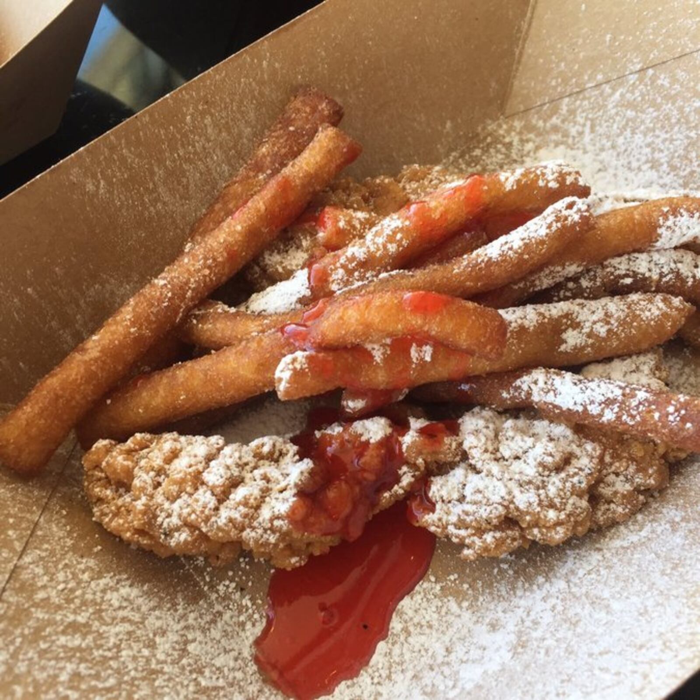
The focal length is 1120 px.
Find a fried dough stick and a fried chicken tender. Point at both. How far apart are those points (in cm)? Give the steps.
Fried dough stick: pixel (521, 347), depth ≈ 23.9 cm
Fried chicken tender: pixel (223, 493), depth ≈ 23.2 cm
Difference in the image plane ≈ 7.0 cm
Depth difference = 23.9 − 23.2 = 0.7 cm
Distance = √(difference in the image plane² + depth difference²) = √(7.0² + 0.7²) = 7.0 cm
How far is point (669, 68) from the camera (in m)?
0.298
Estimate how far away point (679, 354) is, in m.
0.269
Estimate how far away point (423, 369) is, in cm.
23.4
